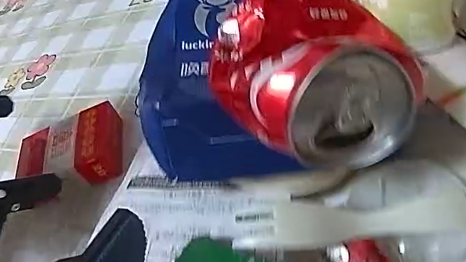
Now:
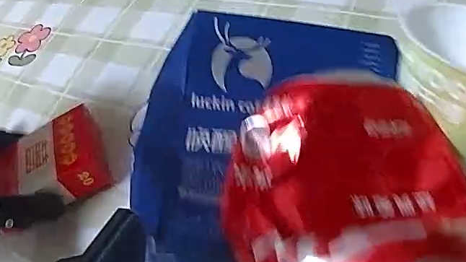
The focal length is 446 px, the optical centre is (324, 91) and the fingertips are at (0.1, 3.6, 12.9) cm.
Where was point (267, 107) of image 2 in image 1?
[234, 11]
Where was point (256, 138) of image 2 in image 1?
[229, 32]
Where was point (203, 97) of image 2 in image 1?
[190, 42]
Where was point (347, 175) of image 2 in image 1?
[292, 20]
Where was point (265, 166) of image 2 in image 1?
[239, 48]
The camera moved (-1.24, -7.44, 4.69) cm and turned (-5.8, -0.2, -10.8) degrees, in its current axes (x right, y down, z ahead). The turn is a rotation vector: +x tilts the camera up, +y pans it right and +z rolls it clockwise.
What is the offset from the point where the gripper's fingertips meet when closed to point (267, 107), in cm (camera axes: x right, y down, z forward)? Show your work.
Match in image 1: (234, 11)
Lens distortion: small
Without the rotation = (234, 11) rotated by (5.8, 0.2, 10.8) degrees = (255, -52)
Shift in y = -52 − 107 = -159 px
Pixels from centre = -52 − 91 = -143 px
Depth = (focal length × move down − pixels from centre × move ahead) / shift = (446 × (-7.44) − (-143) × 4.69) / (-159) = (-3318.24 − (-670.67)) / (-159) = -2647.57 / (-159) = 16.7 cm
Right of the camera = (x − centre x) × depth / focal length = (267 − 324) × 16.7 / 446 = -2.1 cm
Down from the camera = (y − centre y) × depth / focal length = (107 − 91) × 16.7 / 446 = 0.6 cm
From the fingertips = (right, down, depth) − fingertips = (-2.1, 0.6, 16.7) − (0.1, 3.6, 12.9) = (-2.2, -3.0, 3.8) cm
Between the fingers? no
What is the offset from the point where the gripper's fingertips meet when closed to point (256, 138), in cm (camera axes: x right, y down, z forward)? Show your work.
Match in image 1: (229, 32)
Lens distortion: small
Without the rotation = (229, 32) rotated by (5.8, 0.2, 10.8) degrees = (246, -32)
Shift in y = -32 − 138 = -170 px
Pixels from centre = -32 − 91 = -123 px
Depth = (focal length × move down − pixels from centre × move ahead) / shift = (446 × (-7.44) − (-123) × 4.69) / (-170) = (-3318.24 − (-576.87)) / (-170) = -2741.37 / (-170) = 16.1 cm
Right of the camera = (x − centre x) × depth / focal length = (256 − 324) × 16.1 / 446 = -2.5 cm
Down from the camera = (y − centre y) × depth / focal length = (138 − 91) × 16.1 / 446 = 1.7 cm
From the fingertips = (right, down, depth) − fingertips = (-2.5, 1.7, 16.1) − (0.1, 3.6, 12.9) = (-2.6, -1.9, 3.2) cm
Between the fingers? no
